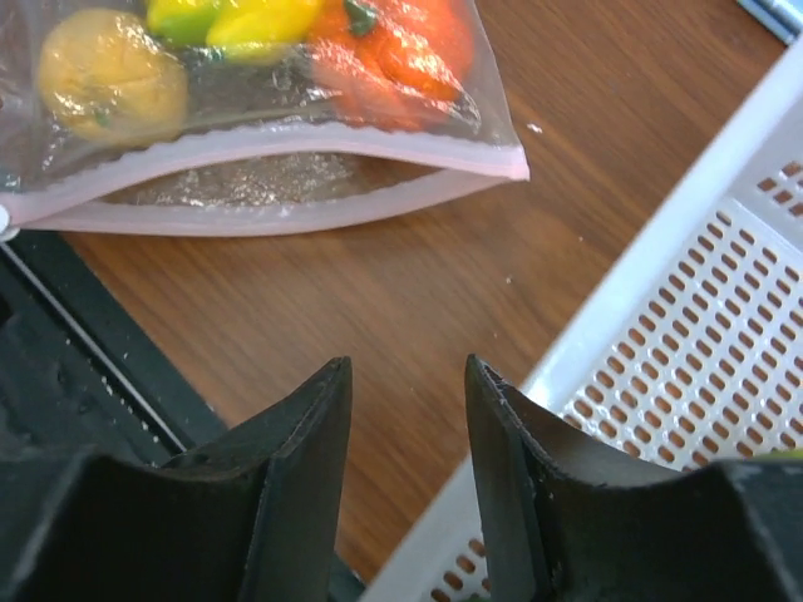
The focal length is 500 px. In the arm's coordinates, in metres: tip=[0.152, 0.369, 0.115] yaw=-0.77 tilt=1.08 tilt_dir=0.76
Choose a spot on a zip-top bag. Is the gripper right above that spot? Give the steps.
Zip-top bag: at (289, 176)
Where the gripper would land: (394, 384)
Offset right in the image ≈ -0.053 m
Offset up in the image ≈ 0.101 m
Image right, in the arm's axes = (cos(yaw), sin(yaw)) = (cos(-0.77), sin(-0.77)) = (0.718, -0.696)
Image up, in the arm's axes = (-sin(yaw), cos(yaw)) = (0.696, 0.718)
Move = offset right × image right + offset up × image up = -0.053 × (0.718, -0.696) + 0.101 × (0.696, 0.718) = (0.032, 0.109) m
Goal = tip + move = (0.152, 0.369) + (0.032, 0.109) = (0.184, 0.478) m
Length of the move = √(0.032² + 0.109²) = 0.114 m
Lined up (within 0.02 m)? 0.114 ≥ 0.02, so no
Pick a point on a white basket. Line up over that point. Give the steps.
White basket: at (678, 376)
Where the gripper would land: (394, 384)
Offset right in the image ≈ 0.149 m
Offset up in the image ≈ 0.004 m
Image right, in the arm's axes = (cos(yaw), sin(yaw)) = (cos(-0.77), sin(-0.77)) = (0.718, -0.696)
Image up, in the arm's axes = (-sin(yaw), cos(yaw)) = (0.696, 0.718)
Move = offset right × image right + offset up × image up = 0.149 × (0.718, -0.696) + 0.004 × (0.696, 0.718) = (0.110, -0.101) m
Goal = tip + move = (0.152, 0.369) + (0.110, -0.101) = (0.262, 0.268) m
Length of the move = √(0.110² + (-0.101)²) = 0.149 m
Already lined up (within 0.02 m)? 0.149 ≥ 0.02, so no
